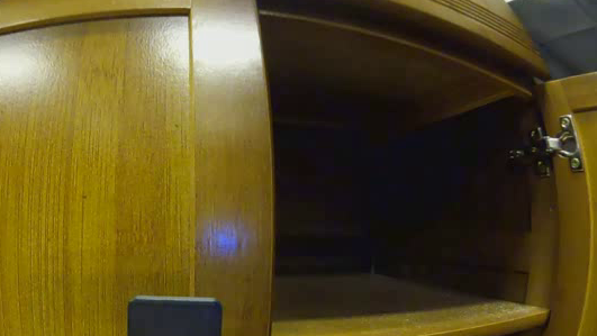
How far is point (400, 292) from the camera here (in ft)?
1.179

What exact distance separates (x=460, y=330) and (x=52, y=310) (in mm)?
253

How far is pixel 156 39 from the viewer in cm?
16.3

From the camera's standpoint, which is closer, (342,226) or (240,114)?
(240,114)

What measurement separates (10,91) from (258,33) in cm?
12.7

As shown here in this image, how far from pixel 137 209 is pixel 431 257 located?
0.382 m

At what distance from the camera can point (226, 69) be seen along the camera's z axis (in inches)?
6.52

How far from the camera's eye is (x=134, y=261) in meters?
0.134

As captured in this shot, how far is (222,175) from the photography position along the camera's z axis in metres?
0.152

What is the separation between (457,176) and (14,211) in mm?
416

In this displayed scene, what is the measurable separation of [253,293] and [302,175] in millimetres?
402

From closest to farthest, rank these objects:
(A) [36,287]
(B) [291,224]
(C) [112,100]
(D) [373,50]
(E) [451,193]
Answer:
1. (A) [36,287]
2. (C) [112,100]
3. (D) [373,50]
4. (E) [451,193]
5. (B) [291,224]

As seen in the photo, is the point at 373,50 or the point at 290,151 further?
the point at 290,151

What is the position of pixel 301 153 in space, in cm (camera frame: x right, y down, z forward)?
(0.6, -2.5, 54.9)

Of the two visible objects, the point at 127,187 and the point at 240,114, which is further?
the point at 240,114

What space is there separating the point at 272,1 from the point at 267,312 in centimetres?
19.5

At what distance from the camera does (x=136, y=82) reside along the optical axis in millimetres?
154

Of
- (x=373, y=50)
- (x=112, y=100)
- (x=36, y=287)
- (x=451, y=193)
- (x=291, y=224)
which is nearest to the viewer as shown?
(x=36, y=287)

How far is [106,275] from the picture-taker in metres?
0.129

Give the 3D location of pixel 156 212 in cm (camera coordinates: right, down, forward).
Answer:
(-6.0, 2.1, 14.3)

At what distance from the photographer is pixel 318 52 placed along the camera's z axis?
263mm

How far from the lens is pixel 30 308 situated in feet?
0.367

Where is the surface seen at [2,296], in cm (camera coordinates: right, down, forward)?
(-12.7, 5.9, 10.8)
